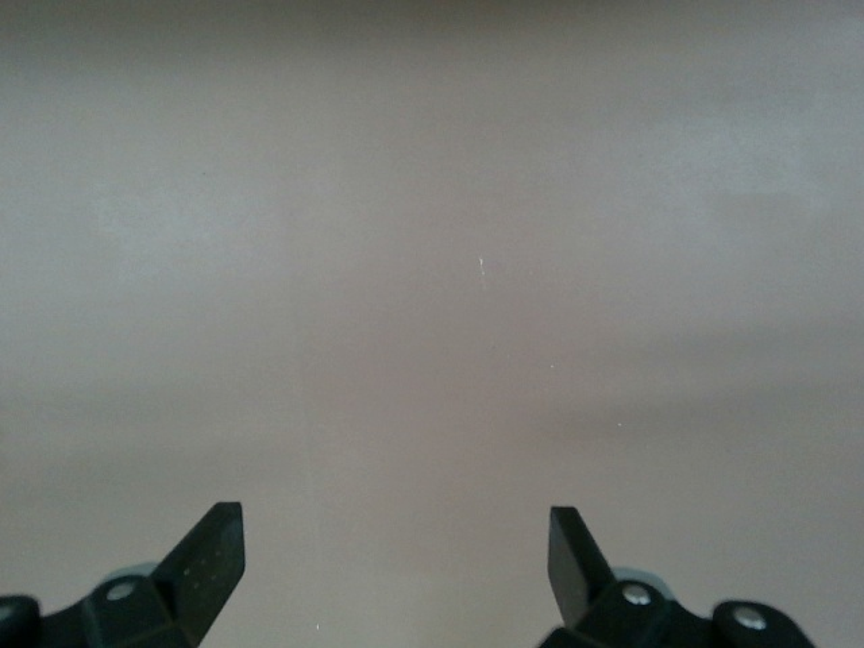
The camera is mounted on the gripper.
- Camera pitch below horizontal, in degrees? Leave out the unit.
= 83
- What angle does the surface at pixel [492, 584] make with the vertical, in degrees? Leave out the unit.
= 90
